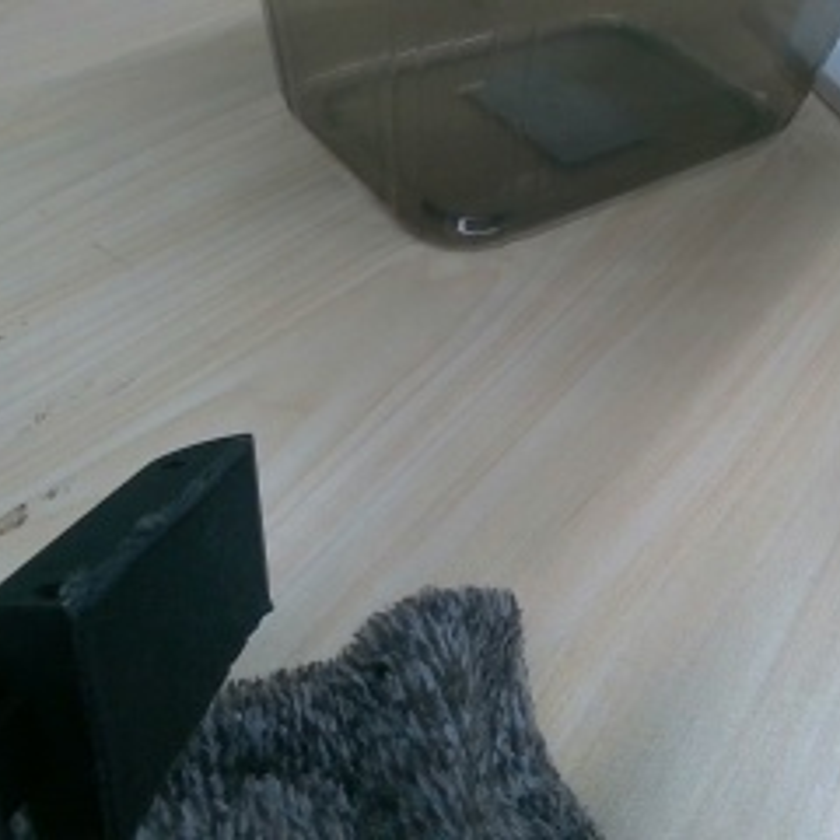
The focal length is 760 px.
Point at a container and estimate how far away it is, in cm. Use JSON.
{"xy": [505, 110], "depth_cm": 21.7}
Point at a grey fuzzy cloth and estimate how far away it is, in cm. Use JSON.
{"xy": [376, 743], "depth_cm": 12.9}
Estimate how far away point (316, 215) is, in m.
0.260
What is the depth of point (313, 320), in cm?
22.7
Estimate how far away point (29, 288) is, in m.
0.222
